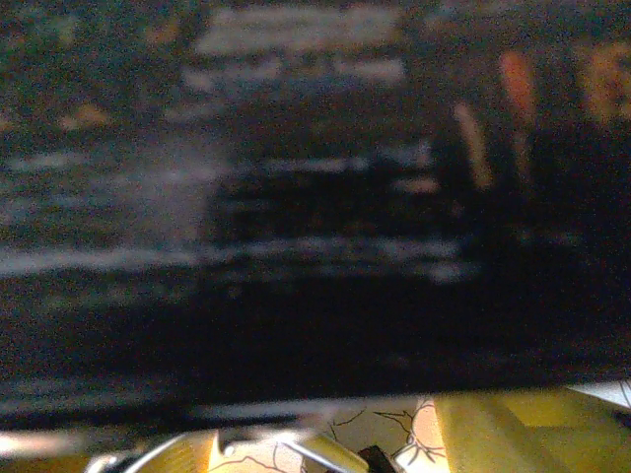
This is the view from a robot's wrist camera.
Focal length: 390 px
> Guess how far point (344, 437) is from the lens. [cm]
about 9.4 cm
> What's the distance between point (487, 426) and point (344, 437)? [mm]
about 42 mm
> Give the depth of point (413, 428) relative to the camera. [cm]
about 9.5 cm
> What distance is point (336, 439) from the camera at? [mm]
about 94 mm
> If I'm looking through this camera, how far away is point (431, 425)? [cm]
about 9.4 cm
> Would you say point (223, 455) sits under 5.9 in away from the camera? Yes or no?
yes
